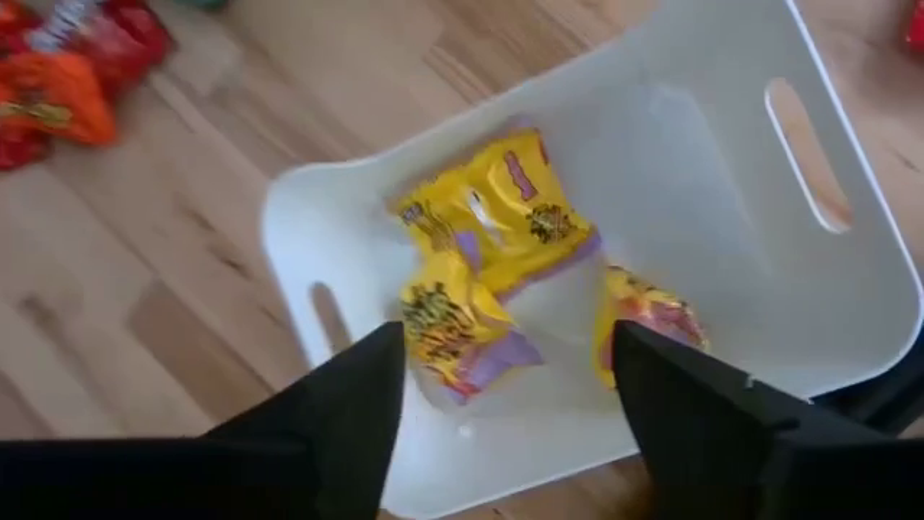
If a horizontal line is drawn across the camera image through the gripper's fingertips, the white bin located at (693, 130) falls above it.
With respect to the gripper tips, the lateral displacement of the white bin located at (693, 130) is 9.5 centimetres to the right.
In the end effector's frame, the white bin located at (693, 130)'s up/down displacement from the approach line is 3.6 centimetres up.
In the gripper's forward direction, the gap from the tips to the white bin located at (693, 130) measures 13.2 centimetres.
